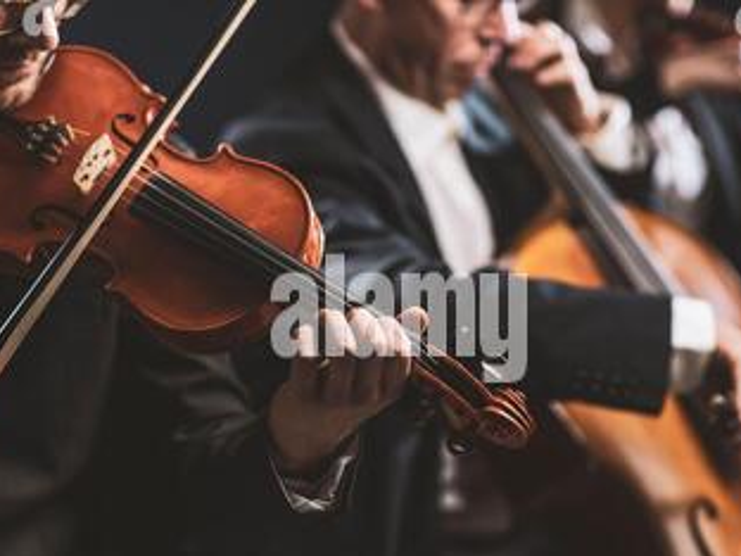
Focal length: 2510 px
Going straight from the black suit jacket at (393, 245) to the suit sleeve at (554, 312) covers 0.6ft.
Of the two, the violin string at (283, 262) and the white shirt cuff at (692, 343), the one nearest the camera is the violin string.
